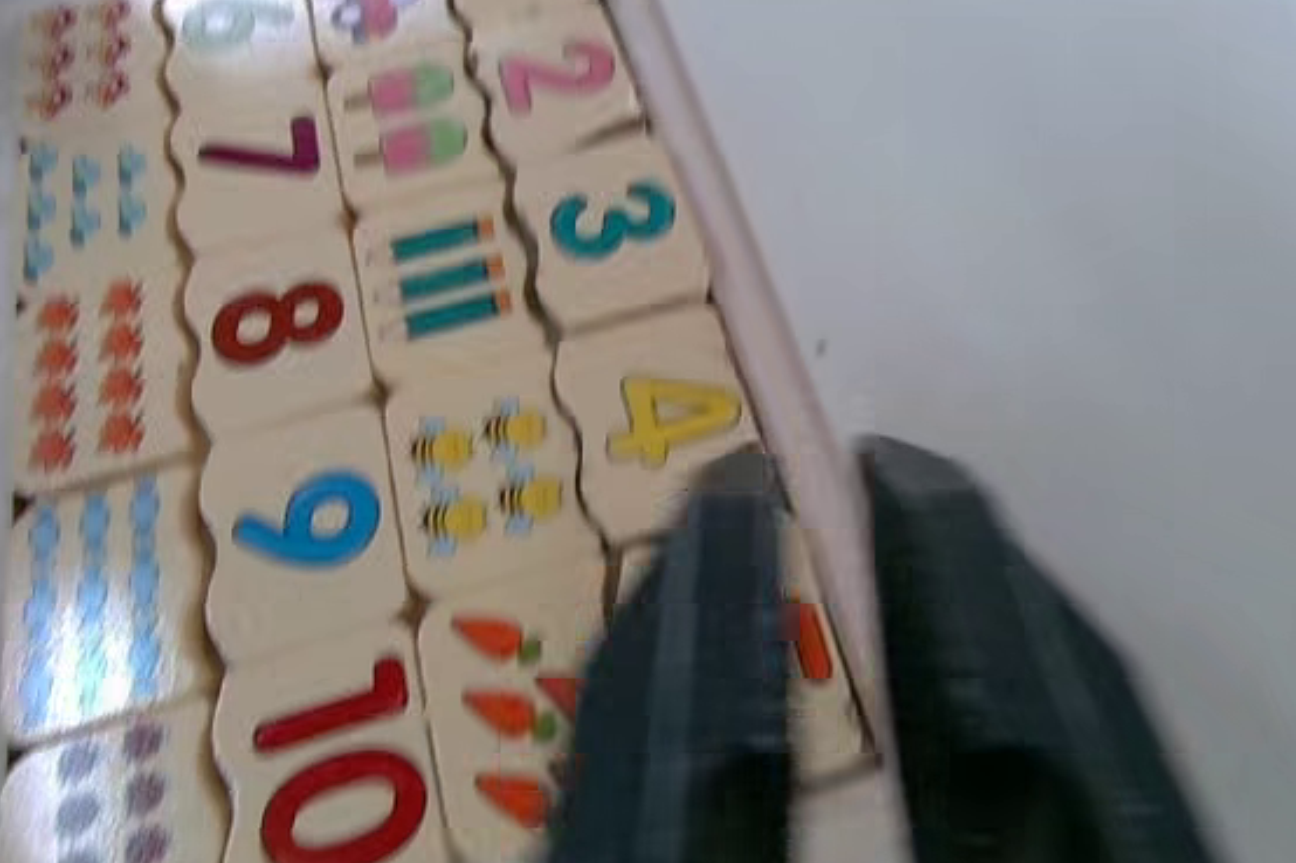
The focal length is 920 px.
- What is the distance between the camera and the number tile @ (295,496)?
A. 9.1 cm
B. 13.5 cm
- B. 13.5 cm
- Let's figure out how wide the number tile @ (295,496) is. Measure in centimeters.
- 2.6 cm
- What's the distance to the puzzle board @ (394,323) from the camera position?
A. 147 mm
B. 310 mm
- A. 147 mm
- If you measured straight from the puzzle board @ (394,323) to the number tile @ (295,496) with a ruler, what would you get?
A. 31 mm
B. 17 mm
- A. 31 mm
